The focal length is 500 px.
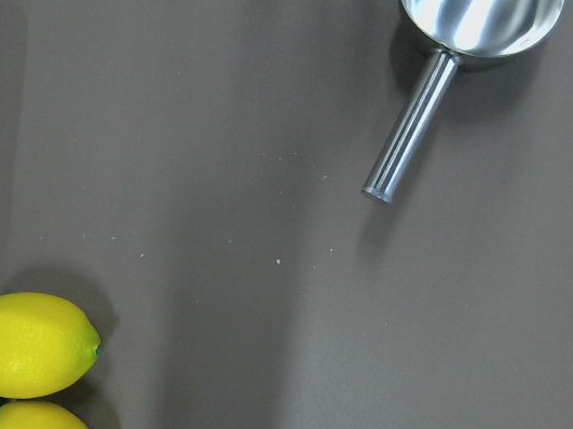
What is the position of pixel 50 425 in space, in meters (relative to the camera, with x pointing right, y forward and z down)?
(-0.150, 0.317, 0.134)

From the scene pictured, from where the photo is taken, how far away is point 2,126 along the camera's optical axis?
1.210 feet

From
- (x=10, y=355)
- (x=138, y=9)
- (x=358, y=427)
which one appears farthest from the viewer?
(x=138, y=9)

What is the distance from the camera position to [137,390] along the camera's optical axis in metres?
0.353

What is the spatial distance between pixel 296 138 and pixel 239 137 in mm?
40

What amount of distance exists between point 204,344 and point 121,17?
0.785 feet

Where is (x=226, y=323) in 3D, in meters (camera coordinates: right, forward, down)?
(-0.042, 0.346, 0.076)

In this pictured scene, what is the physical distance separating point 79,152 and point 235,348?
0.179 m

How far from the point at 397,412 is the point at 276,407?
8.1cm

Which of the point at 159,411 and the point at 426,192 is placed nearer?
the point at 426,192

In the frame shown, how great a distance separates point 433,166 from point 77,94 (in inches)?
10.08

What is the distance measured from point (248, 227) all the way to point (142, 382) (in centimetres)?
13.3

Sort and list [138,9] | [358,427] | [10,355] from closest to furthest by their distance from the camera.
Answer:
[10,355]
[358,427]
[138,9]

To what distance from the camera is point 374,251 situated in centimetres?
33.4

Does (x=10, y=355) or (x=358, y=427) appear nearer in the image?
(x=10, y=355)

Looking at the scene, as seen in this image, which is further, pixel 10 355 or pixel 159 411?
pixel 159 411

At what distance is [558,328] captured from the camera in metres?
0.318

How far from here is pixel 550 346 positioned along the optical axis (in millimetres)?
319

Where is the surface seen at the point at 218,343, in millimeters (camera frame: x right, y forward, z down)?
(-47, 346, 90)

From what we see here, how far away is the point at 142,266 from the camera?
354mm

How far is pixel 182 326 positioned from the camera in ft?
1.148

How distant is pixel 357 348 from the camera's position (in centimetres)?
33.4

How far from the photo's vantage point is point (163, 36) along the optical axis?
354 millimetres
